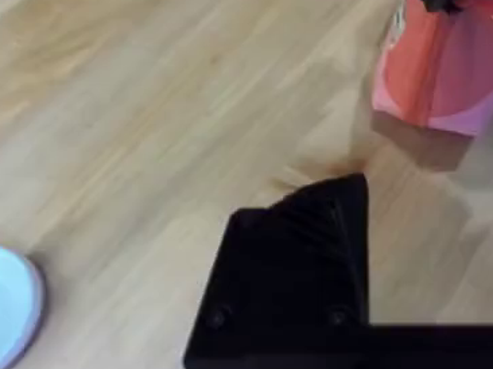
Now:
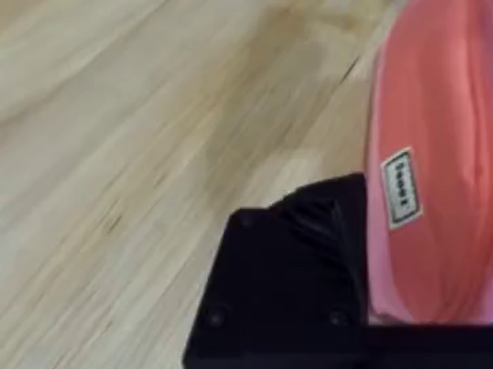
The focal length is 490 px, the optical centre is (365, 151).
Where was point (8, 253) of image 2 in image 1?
[159, 68]
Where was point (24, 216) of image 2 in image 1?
[168, 48]
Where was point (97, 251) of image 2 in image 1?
[206, 71]
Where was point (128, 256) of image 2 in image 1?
[223, 76]
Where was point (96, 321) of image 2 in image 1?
[202, 108]
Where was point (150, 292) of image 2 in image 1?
[233, 98]
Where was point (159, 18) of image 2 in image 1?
out of view
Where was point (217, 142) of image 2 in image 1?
[287, 12]
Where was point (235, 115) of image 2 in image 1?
out of view
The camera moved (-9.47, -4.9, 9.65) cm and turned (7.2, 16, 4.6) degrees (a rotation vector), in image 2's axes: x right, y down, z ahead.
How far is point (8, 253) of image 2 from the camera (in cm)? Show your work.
Same point in image 1: (159, 68)
Lens distortion: small
With the camera's turn undone = (159, 68) rotated by (-7.2, -16, -4.6) degrees = (-30, 147)
Parallax in y = 147 - 253 = -106 px
Pixels from centre = 147 - 151 = -4 px
Depth = (focal length × move down - pixels from centre × move ahead) / parallax = (490 × (-4.9) - (-4) × 9.65) / (-106) = (-2401 - (-38.6)) / (-106) = -2362.4 / (-106) = 22.3 cm
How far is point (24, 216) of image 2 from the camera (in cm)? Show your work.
Same point in image 1: (168, 48)
Lens distortion: small
With the camera's turn undone = (168, 48) rotated by (-7.2, -16, -4.6) degrees = (-18, 124)
Parallax in y = 124 - 216 = -92 px
Pixels from centre = 124 - 151 = -27 px
Depth = (focal length × move down - pixels from centre × move ahead) / parallax = (490 × (-4.9) - (-27) × 9.65) / (-92) = (-2401 - (-260.55)) / (-92) = -2140.45 / (-92) = 23.3 cm
